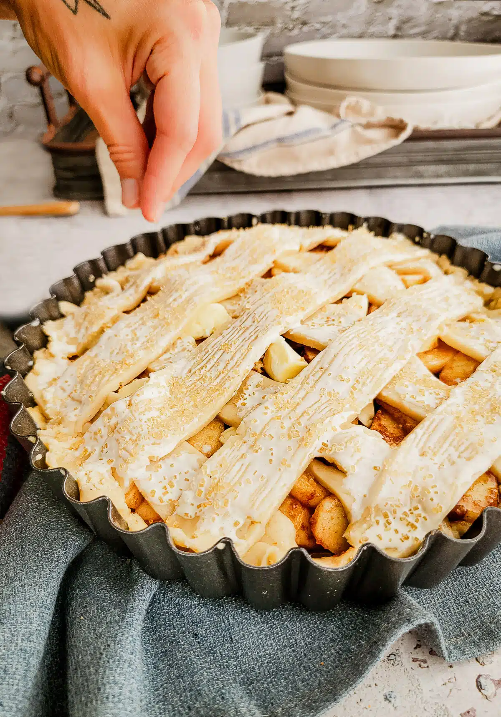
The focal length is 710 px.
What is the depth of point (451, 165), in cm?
62.3
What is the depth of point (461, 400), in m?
0.346
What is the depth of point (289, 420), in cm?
33.9
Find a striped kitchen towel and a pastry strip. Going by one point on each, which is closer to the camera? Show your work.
Striped kitchen towel: pixel (281, 142), depth ≈ 58.8 cm
Pastry strip: pixel (311, 417), depth ≈ 33.9 cm
Compare the depths: 33.9 < 58.8
Answer: pastry strip
